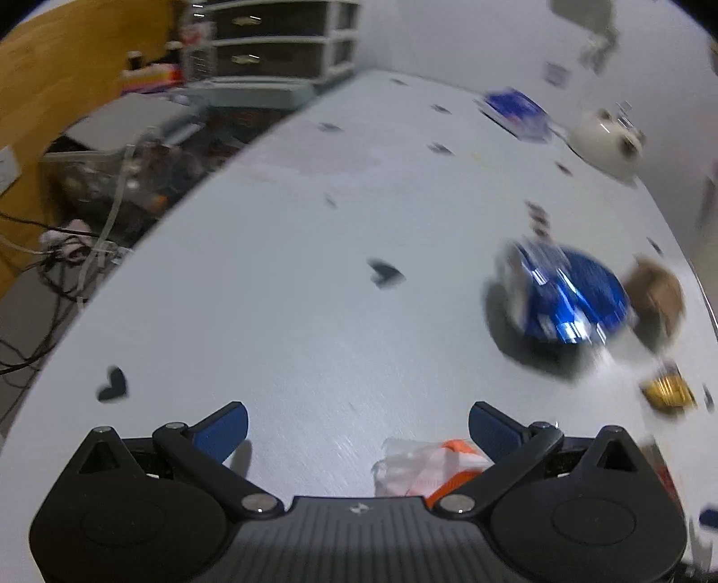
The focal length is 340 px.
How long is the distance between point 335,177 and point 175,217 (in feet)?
0.545

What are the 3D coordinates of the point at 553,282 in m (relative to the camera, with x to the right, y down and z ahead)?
(0.127, -0.029, 0.190)

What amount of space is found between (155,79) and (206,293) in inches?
28.16

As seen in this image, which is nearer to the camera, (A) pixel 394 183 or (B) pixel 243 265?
(B) pixel 243 265

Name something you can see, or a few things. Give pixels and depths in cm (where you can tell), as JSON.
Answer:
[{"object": "crushed blue can", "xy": [567, 298], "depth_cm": 18.7}, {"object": "gold foil wrapper", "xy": [666, 395]}, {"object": "storage box", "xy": [112, 148], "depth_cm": 37.9}, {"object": "white cat-shaped ceramic", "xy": [603, 143], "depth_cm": 43.2}, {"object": "bag", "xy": [426, 467], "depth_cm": 17.4}, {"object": "blue tissue pack", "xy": [515, 110], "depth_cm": 45.0}]

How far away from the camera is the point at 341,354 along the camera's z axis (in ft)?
0.688

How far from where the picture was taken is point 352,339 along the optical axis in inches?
8.53

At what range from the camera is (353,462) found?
173 millimetres

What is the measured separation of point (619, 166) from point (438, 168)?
43.9 cm

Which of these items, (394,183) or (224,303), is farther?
(394,183)

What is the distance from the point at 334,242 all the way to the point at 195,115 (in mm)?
472

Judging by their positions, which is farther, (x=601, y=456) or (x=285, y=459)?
(x=285, y=459)

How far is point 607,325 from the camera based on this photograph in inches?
7.28

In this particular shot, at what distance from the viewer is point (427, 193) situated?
0.322 m

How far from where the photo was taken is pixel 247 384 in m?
0.192

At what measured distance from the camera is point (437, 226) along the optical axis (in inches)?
11.50

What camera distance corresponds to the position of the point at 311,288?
23.7 cm

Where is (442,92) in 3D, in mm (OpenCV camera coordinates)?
(183, -504, 574)
